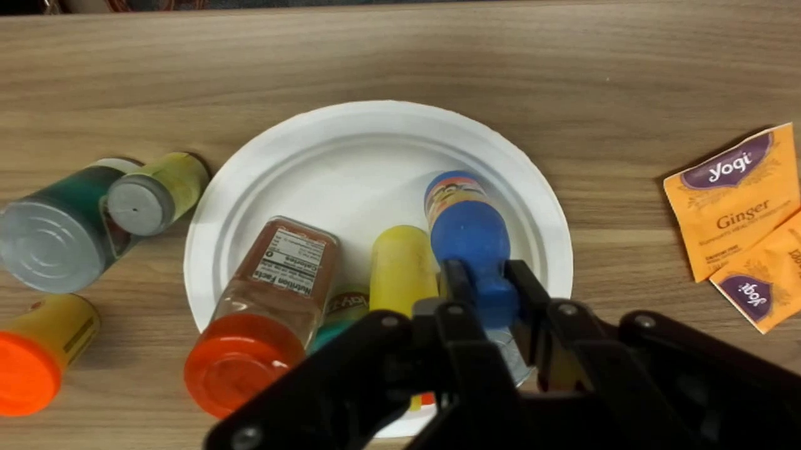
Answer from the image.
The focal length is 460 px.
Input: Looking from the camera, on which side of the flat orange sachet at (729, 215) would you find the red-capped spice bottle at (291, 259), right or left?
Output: left
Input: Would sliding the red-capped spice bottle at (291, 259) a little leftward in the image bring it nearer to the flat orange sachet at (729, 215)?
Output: no
